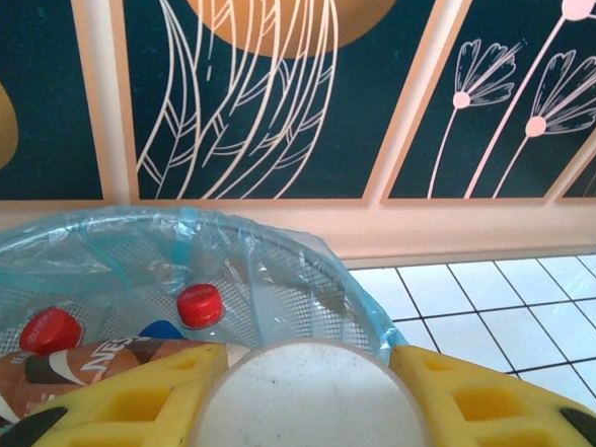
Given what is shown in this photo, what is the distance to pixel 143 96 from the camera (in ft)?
1.363

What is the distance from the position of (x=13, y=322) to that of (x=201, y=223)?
0.377 ft

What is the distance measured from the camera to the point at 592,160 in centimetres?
65.7

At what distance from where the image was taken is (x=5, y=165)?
0.432 metres

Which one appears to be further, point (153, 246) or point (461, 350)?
point (461, 350)

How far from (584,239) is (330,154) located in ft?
2.100

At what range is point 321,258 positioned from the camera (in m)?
0.241

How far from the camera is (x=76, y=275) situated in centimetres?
23.7

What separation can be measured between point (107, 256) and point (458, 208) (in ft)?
1.863

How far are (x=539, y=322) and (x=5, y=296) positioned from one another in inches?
27.24

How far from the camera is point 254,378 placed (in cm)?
7.4

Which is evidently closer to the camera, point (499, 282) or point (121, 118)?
point (121, 118)

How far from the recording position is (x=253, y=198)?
54.6 centimetres

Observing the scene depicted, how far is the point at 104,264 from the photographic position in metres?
0.243

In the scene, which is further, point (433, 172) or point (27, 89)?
point (433, 172)

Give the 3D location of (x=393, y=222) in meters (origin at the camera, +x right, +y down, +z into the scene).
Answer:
(0.154, -0.002, 0.647)

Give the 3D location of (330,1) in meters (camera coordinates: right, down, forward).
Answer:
(0.033, -0.220, 0.393)

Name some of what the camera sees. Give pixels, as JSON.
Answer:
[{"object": "red cap", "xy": [52, 331]}]
